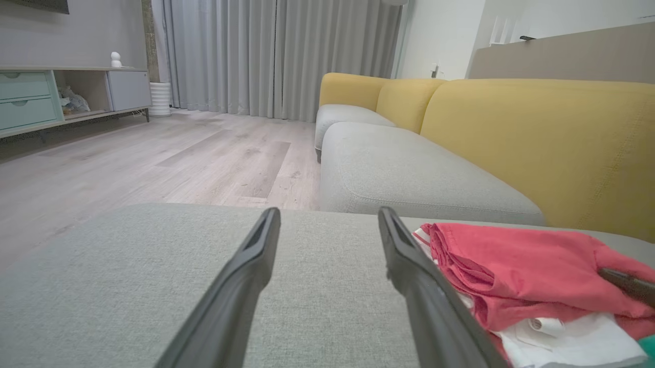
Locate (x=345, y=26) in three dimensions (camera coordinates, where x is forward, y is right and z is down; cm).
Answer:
(308.8, 23.2, -211.3)

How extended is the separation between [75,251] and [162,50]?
3.853m

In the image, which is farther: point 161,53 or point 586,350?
point 161,53

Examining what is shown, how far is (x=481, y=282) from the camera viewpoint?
0.219 metres

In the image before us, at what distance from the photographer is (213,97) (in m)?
3.356

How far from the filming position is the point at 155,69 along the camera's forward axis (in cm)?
259.7

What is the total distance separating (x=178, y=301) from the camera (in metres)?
0.216

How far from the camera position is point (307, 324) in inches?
8.15

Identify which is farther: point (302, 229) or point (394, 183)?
point (394, 183)

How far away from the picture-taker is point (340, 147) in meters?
0.960

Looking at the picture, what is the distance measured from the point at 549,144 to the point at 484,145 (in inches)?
10.98

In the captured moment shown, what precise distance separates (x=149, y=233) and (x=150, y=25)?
10.450ft

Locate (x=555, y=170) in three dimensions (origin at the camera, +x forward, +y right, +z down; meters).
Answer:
(0.655, 0.622, -0.065)

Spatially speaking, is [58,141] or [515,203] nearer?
[515,203]

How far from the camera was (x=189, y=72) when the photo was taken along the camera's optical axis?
322.0 centimetres

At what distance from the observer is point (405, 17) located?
295.5 centimetres

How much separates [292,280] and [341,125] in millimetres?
1237
